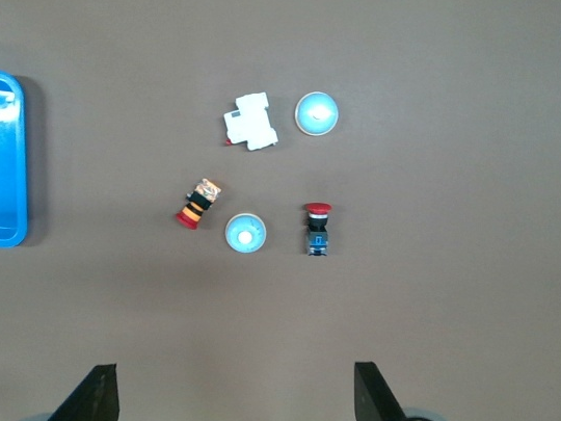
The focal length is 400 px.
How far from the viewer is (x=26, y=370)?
2.179 ft

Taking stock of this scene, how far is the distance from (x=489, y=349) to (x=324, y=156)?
1.443ft

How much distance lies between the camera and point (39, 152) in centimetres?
61.0

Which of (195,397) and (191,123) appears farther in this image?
(195,397)

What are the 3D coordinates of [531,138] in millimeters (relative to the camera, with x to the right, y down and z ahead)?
(389, -111, 642)

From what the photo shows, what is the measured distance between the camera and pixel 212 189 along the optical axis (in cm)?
60.4

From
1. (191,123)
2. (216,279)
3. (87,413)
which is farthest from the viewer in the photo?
(216,279)

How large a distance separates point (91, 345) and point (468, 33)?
2.552 feet

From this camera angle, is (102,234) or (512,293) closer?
(102,234)

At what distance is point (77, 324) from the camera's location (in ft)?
2.15

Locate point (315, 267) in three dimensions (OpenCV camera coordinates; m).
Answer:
(0.056, 0.094, 0.659)

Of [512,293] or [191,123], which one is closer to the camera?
[191,123]

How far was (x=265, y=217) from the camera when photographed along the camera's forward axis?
64.2 centimetres

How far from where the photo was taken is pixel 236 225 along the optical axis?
0.61m

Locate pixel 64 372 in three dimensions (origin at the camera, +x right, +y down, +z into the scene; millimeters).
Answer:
(-375, 282, 668)

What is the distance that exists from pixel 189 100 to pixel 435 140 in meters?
0.38

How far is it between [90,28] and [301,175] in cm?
38.2

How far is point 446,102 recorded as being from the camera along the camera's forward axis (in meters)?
0.63

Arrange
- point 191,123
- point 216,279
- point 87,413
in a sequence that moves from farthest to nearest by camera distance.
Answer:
point 216,279 > point 191,123 > point 87,413

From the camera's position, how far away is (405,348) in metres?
0.69

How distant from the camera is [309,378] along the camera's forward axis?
2.260 feet

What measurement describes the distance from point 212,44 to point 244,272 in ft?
1.17

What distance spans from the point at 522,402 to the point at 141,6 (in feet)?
2.97
